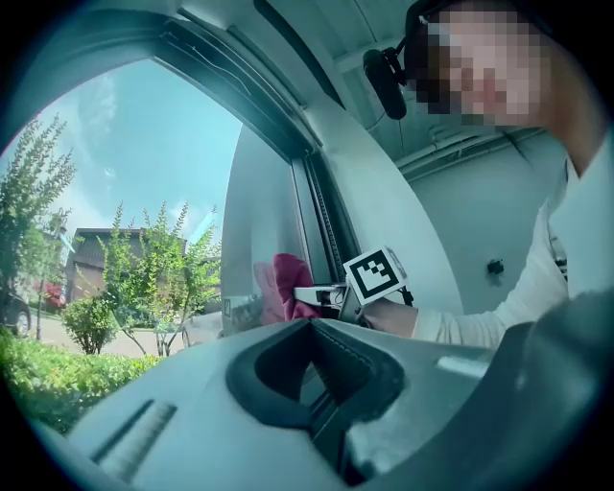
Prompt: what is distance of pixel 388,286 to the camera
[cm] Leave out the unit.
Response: 17

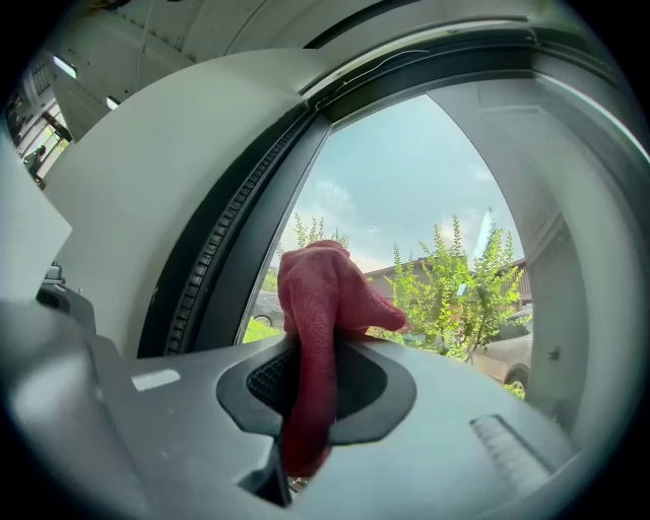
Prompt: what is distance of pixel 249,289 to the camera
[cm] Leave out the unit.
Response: 21

